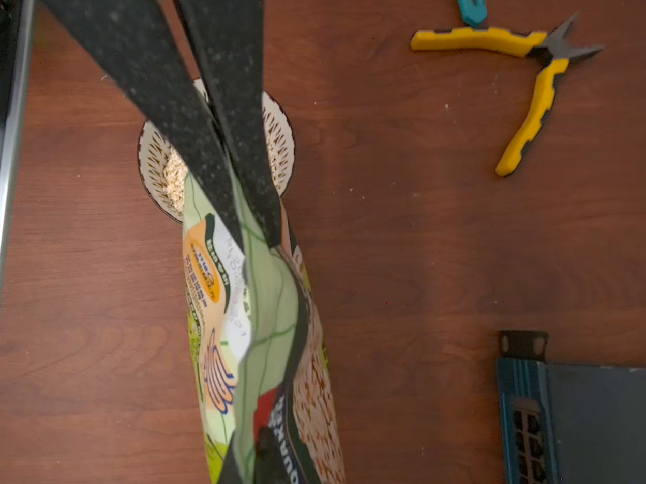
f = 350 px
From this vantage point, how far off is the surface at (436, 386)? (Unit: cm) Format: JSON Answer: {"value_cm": 29.8}
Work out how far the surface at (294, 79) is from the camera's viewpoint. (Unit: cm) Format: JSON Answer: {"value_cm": 33.6}
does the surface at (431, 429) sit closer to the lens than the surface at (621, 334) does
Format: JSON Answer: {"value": true}
